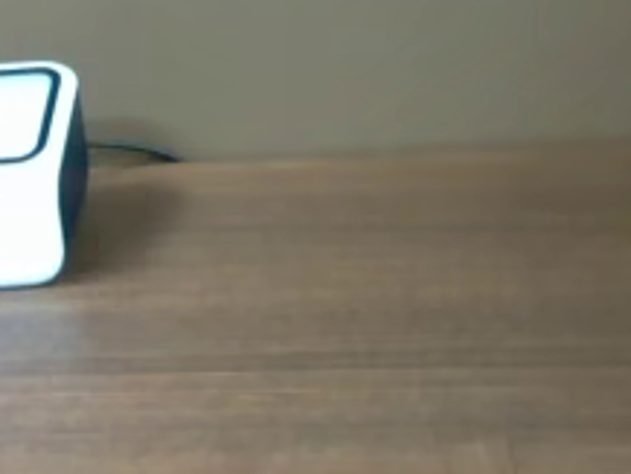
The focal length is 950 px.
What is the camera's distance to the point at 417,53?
0.613 m

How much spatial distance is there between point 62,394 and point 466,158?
0.313 m

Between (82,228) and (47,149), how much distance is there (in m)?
0.075

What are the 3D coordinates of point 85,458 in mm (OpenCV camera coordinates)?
(-93, 89, 391)

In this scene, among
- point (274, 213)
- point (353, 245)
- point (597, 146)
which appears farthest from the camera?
point (597, 146)

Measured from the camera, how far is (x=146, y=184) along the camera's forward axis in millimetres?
617

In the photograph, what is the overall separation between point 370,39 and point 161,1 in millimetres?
137

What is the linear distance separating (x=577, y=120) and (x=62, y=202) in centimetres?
34.4

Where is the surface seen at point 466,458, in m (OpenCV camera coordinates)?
(0.059, 0.086, 0.376)

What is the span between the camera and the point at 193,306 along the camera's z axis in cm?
48.6

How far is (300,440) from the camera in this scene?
391mm

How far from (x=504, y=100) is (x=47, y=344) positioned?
33.8 cm

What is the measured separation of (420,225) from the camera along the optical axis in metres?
0.546

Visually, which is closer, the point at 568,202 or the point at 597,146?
the point at 568,202

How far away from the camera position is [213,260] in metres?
0.527

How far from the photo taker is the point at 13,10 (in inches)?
23.59

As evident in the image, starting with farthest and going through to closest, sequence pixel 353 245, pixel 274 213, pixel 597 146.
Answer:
pixel 597 146 → pixel 274 213 → pixel 353 245

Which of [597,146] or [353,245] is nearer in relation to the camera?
[353,245]

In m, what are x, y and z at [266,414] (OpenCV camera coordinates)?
(-0.021, 0.075, 0.407)

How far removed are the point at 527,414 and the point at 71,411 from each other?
0.196 metres

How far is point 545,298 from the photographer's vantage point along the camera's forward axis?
47.3cm

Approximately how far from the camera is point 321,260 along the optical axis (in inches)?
20.45

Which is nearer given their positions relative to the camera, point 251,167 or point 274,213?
point 274,213
